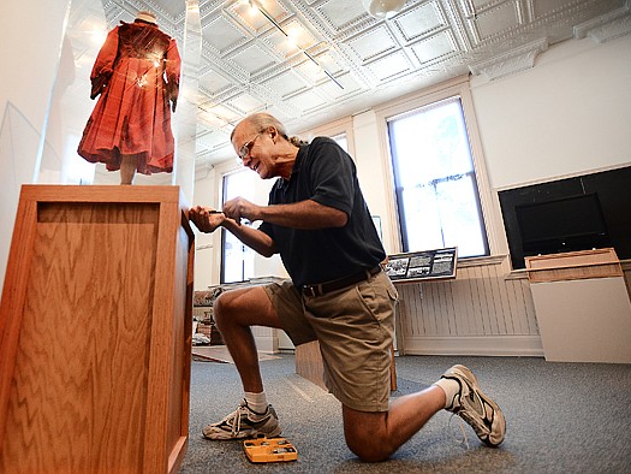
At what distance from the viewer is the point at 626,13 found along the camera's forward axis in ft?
11.9

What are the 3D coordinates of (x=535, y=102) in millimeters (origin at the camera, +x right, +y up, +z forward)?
(2449, 1498, 4077)

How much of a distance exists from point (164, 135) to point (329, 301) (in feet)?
3.39

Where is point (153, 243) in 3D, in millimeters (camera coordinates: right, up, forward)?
(-410, -17, 871)

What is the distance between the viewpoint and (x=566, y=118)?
12.8 feet

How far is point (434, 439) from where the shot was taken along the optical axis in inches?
48.7

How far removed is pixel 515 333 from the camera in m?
3.74

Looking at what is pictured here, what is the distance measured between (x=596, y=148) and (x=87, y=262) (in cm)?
453

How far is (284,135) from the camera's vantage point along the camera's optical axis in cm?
147

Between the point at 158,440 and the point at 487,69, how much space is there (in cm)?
494

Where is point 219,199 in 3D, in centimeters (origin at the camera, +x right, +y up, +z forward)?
(-186, 73, 671)

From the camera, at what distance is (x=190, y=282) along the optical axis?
1.21 m

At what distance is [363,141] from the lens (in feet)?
16.7

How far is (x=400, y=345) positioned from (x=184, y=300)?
3.55 meters

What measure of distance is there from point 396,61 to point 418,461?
4262 mm

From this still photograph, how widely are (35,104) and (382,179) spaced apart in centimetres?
397

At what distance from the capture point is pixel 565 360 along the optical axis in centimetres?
304

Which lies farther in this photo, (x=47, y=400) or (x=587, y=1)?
(x=587, y=1)

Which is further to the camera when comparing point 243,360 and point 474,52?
point 474,52

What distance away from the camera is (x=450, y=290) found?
4.08m

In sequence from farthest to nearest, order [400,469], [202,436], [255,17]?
[255,17] → [202,436] → [400,469]

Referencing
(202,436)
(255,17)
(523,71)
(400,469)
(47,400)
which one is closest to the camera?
(47,400)
